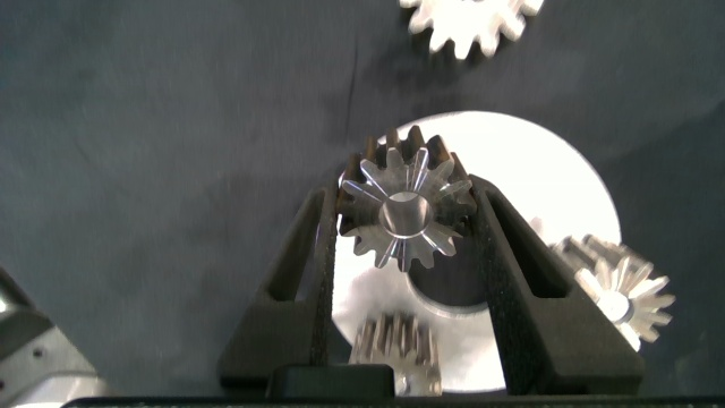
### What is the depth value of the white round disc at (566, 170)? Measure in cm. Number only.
15.6

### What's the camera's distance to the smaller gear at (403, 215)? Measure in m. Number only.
0.108

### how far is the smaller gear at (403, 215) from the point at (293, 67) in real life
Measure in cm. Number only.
9.5

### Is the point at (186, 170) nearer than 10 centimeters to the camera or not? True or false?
False

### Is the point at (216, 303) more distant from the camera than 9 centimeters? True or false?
True

